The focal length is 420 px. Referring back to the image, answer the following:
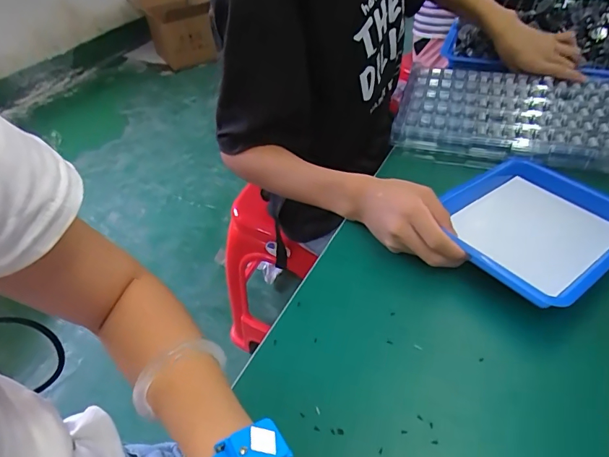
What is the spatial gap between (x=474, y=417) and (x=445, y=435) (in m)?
0.03

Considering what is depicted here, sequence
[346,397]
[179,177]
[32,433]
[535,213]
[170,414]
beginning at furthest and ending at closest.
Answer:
1. [179,177]
2. [535,213]
3. [346,397]
4. [32,433]
5. [170,414]

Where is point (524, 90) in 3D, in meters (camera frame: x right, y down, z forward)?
(0.346, -0.218, 0.660)

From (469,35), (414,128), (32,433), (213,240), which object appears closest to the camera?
(32,433)

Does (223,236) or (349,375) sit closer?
(349,375)

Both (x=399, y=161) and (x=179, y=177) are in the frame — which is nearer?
(x=399, y=161)

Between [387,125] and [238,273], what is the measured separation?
0.48 meters

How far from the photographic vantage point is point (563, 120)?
593 millimetres

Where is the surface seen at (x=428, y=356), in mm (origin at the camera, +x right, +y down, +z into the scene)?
(115, 118, 391)

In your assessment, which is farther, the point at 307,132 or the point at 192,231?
the point at 192,231

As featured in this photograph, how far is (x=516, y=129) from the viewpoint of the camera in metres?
0.58

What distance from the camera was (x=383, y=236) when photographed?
0.46m

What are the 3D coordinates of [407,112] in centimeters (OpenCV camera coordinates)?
(15.6, -17.5, 63.4)

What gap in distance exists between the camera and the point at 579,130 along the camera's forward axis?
57.0 cm

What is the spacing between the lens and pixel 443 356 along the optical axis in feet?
1.27

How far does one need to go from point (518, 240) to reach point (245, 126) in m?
0.37

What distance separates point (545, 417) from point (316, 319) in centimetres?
21.2

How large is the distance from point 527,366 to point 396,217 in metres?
0.18

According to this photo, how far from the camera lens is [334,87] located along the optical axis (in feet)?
1.95

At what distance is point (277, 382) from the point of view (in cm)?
37.6

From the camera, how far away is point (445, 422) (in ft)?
1.14

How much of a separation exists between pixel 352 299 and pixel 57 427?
0.28 meters

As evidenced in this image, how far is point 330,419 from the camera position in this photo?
0.35m
